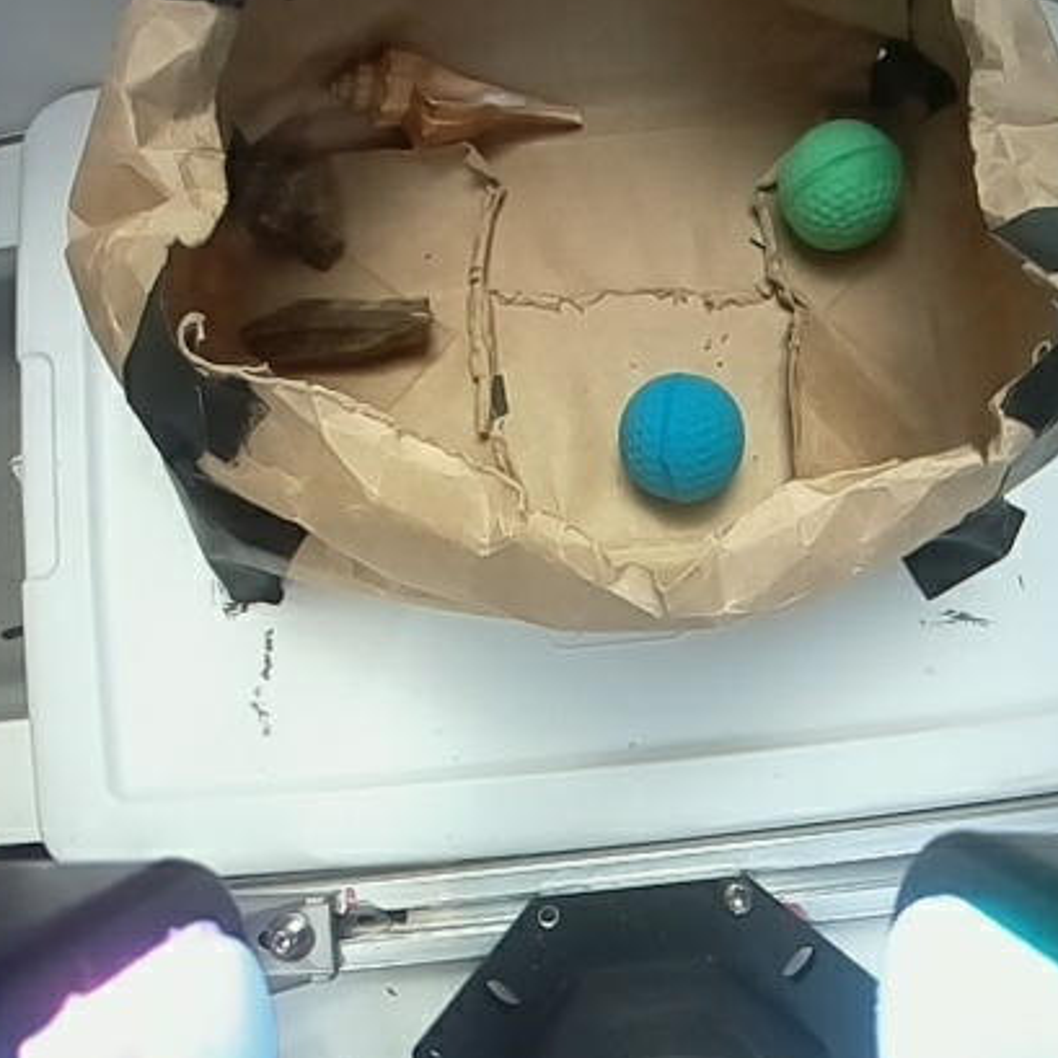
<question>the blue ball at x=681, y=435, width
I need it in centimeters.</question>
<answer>The width across the blue ball at x=681, y=435 works out to 3.9 centimeters.</answer>
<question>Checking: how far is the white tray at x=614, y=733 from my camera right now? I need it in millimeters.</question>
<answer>The z-distance from the camera to the white tray at x=614, y=733 is 285 millimeters.</answer>
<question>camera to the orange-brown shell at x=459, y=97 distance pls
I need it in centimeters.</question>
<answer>The orange-brown shell at x=459, y=97 sits 28.5 centimeters from the camera.</answer>
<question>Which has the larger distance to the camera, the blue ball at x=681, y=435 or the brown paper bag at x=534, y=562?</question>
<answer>In this photo, of the blue ball at x=681, y=435 and the brown paper bag at x=534, y=562, the more distant one is the blue ball.</answer>
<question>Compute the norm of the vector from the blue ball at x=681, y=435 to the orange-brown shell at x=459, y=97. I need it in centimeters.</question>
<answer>The segment joining the blue ball at x=681, y=435 and the orange-brown shell at x=459, y=97 has a length of 14.3 centimeters.</answer>
